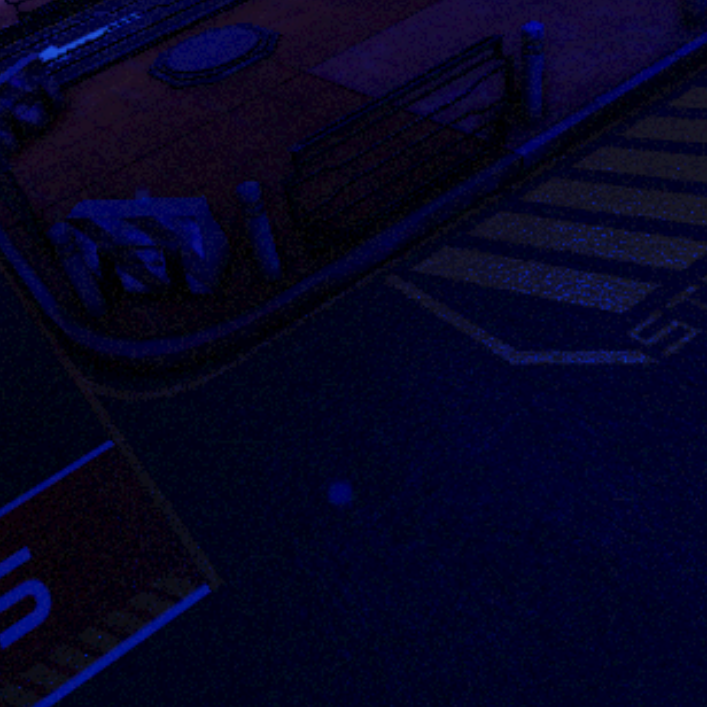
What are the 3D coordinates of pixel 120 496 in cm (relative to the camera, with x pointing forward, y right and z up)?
(587, -195, -118)

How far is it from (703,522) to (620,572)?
657 mm

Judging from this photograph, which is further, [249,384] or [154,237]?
[154,237]

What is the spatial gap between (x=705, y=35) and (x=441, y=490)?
6914 mm

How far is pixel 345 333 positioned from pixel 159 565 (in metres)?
2.68

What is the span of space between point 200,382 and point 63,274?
2520mm

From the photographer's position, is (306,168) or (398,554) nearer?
(398,554)

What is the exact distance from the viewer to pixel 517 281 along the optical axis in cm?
706

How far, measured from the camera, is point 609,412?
5.91 metres

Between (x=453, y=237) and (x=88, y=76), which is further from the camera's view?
(x=88, y=76)

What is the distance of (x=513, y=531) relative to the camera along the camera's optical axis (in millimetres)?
5303

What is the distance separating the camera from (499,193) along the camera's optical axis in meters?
8.05

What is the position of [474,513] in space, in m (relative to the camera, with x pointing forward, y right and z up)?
(5.43, 0.79, -1.11)

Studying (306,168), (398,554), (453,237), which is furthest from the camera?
(306,168)

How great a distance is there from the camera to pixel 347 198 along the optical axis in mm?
8073

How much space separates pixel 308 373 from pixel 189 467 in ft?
4.45

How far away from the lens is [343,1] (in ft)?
40.1

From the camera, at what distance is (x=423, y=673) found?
469 centimetres

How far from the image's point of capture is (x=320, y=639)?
4899 mm

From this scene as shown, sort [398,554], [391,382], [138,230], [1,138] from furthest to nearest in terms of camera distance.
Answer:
1. [1,138]
2. [138,230]
3. [391,382]
4. [398,554]

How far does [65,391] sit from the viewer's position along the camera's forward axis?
683 cm

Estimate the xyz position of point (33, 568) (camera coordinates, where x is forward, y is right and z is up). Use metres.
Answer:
(5.49, -2.53, -1.68)

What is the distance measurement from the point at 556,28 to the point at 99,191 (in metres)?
6.37
